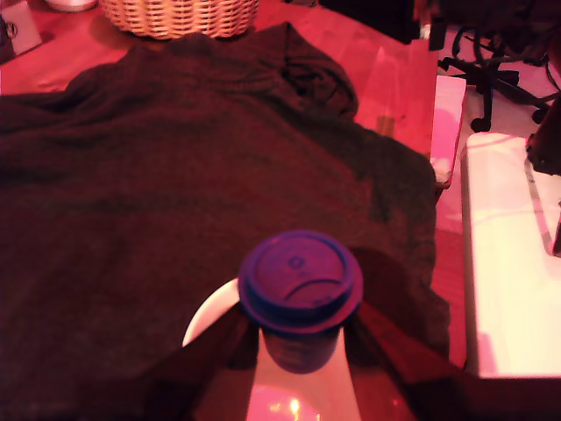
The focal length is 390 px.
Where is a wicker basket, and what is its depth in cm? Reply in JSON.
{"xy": [179, 16], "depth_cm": 50.2}
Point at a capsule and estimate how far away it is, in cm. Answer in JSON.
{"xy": [301, 281], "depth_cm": 10.7}
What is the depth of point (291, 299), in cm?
10.2
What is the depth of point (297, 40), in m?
0.46
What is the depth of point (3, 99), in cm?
36.4
